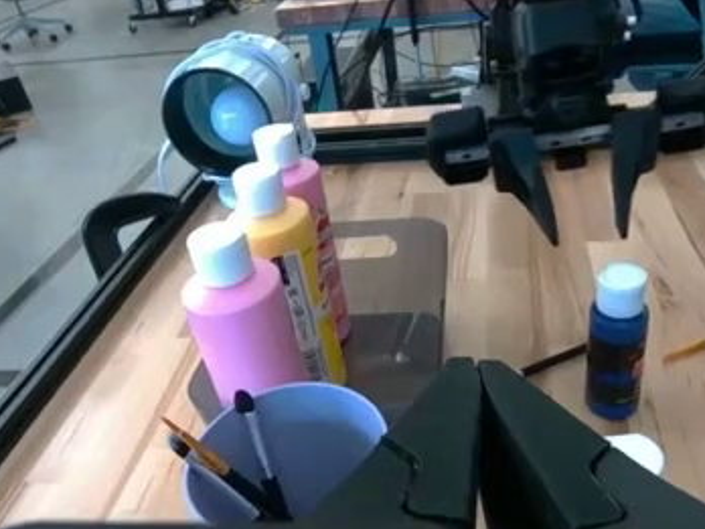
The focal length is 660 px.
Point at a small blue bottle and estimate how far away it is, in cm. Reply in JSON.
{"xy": [618, 315], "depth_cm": 37.1}
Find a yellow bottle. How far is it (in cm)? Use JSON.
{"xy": [276, 219], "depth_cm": 37.7}
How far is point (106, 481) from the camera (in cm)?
41.5
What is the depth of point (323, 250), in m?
0.451
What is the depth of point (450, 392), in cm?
9.0
